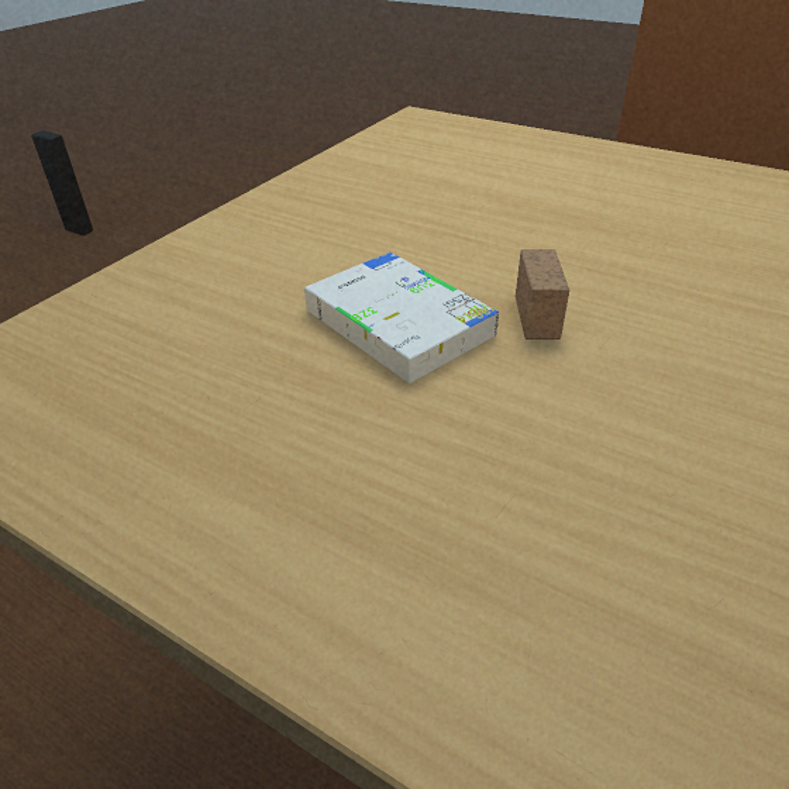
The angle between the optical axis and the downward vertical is 50 degrees.
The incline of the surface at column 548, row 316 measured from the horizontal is 90 degrees.
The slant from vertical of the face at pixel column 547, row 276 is 90 degrees.
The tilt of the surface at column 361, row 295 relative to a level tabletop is 0 degrees.
